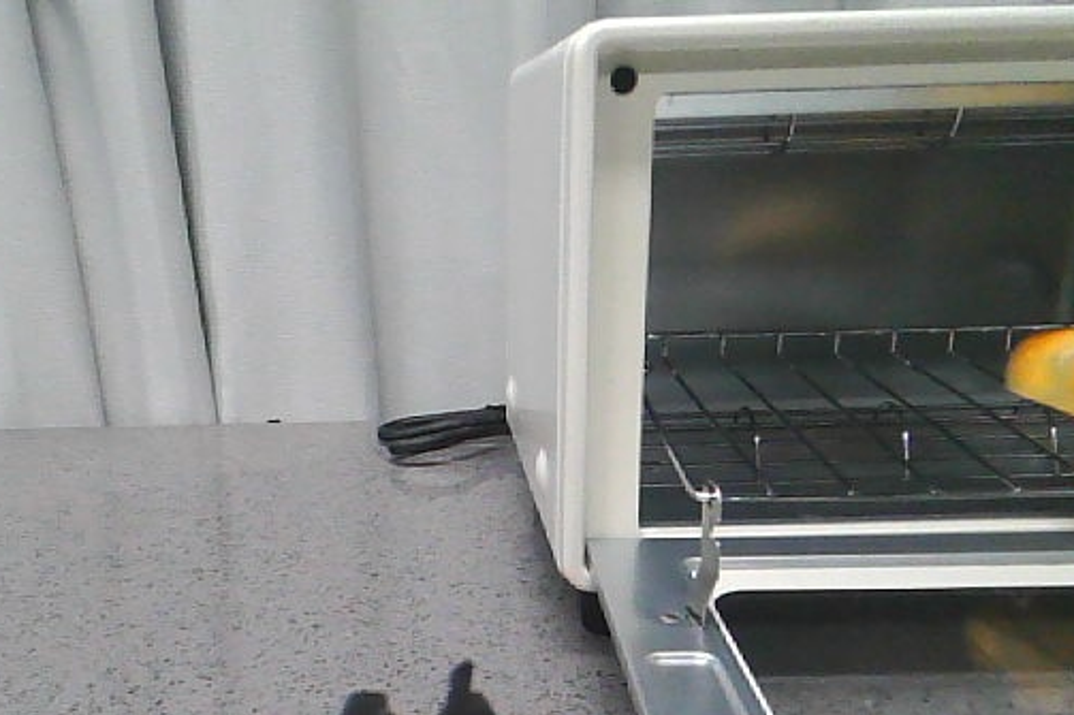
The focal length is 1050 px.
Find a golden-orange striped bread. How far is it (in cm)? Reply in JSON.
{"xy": [1051, 368], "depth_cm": 34.7}
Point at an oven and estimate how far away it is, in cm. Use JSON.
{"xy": [795, 229], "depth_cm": 52.7}
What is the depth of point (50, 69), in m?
0.62
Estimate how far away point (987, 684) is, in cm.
33.7
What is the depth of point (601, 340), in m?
0.33
